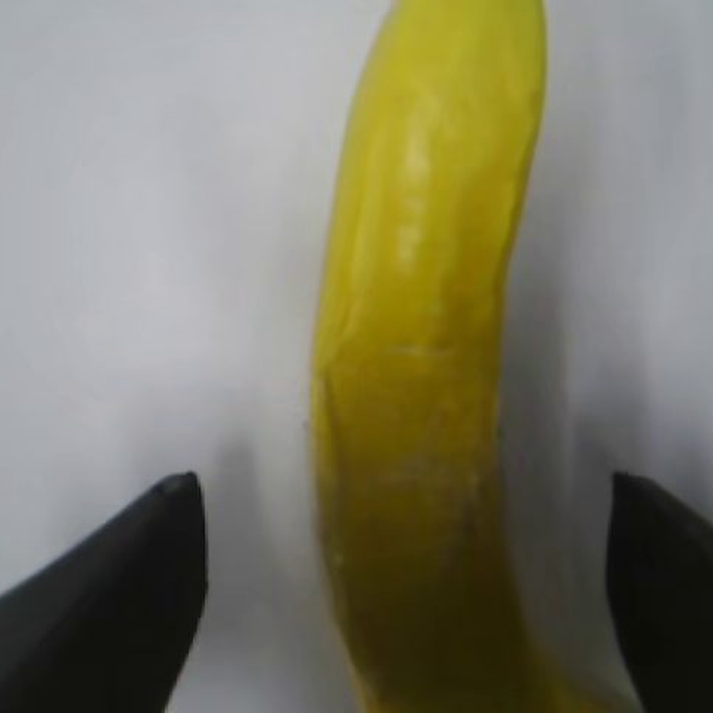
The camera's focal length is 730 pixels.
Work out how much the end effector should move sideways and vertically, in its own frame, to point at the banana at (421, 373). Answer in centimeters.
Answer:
Right 0.2 cm / up 2.5 cm.
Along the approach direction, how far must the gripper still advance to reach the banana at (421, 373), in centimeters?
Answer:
0.7 cm.
